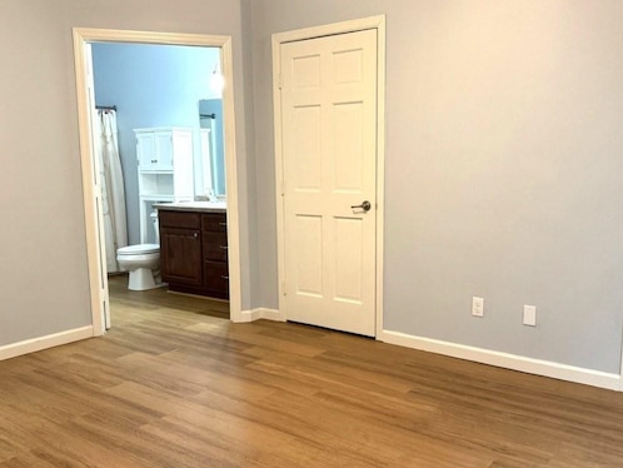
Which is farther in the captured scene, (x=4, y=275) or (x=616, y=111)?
(x=4, y=275)

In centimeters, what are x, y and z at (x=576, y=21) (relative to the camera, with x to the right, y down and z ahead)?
(140, -112, 305)

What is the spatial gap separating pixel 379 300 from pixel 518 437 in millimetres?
1555

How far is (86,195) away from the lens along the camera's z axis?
13.4 ft

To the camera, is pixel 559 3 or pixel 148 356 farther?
pixel 148 356

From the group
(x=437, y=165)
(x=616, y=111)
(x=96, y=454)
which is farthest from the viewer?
(x=437, y=165)

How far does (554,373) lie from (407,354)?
0.91m

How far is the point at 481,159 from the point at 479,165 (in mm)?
38

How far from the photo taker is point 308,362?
143 inches

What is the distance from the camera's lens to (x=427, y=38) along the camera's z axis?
3.59 m

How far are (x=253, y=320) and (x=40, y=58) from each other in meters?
2.36

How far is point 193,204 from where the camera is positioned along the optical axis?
5.44 meters

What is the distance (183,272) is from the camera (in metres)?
5.50

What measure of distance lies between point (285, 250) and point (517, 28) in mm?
2249

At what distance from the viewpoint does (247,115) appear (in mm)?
4476

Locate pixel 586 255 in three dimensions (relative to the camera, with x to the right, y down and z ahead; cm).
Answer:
(151, 12, 313)

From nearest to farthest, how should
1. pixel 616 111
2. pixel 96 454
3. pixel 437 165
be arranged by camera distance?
pixel 96 454, pixel 616 111, pixel 437 165

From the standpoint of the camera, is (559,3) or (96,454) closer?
(96,454)

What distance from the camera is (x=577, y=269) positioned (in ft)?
10.4

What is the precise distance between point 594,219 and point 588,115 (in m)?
0.55

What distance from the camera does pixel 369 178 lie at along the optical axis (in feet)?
13.0

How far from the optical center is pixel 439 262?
12.1 feet

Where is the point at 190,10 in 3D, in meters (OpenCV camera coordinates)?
(-0.86, -1.59, 4.23)
